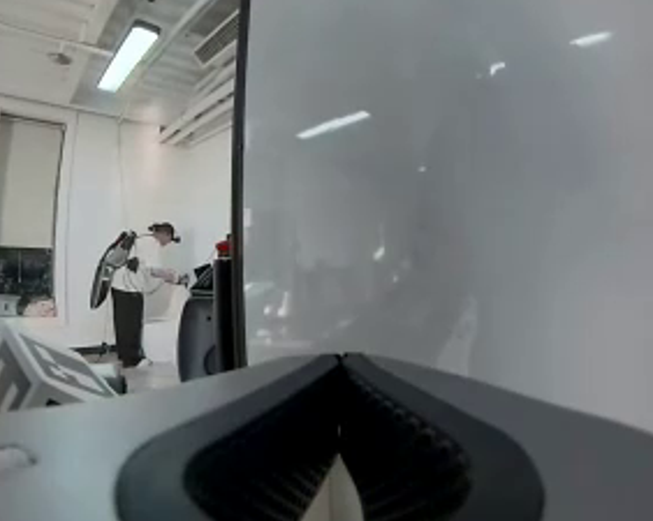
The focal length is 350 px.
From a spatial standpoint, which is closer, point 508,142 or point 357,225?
point 508,142

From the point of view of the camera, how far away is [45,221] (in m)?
3.49

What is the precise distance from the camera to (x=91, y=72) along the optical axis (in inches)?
106.80

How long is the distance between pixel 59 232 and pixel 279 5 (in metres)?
4.44

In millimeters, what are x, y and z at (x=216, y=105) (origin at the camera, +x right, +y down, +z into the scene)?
(-1115, -1501, 3154)

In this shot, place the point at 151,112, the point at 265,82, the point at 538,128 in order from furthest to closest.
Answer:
the point at 151,112 → the point at 265,82 → the point at 538,128

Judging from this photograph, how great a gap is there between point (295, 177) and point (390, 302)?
5.18 inches

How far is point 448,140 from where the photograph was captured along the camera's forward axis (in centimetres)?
19.0

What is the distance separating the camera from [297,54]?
277mm

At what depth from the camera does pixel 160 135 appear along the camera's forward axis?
3998 mm

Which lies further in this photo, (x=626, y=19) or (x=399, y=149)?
(x=399, y=149)

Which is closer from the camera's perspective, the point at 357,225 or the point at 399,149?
the point at 399,149

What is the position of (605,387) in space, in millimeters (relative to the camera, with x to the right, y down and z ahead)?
(134, 69, 144)

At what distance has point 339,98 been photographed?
24.7 centimetres

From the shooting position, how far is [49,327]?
11.656 ft

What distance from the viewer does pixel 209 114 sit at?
10.851 feet

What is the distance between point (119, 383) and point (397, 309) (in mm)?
193

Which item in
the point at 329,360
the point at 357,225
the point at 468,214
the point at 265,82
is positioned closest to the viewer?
the point at 329,360

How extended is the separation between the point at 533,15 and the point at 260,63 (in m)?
0.26

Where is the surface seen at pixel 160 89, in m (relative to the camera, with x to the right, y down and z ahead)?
(-1.837, -1.786, 3.298)

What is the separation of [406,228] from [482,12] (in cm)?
14.3

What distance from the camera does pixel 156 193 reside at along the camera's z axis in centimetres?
412.8

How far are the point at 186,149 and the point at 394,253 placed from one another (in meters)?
4.69
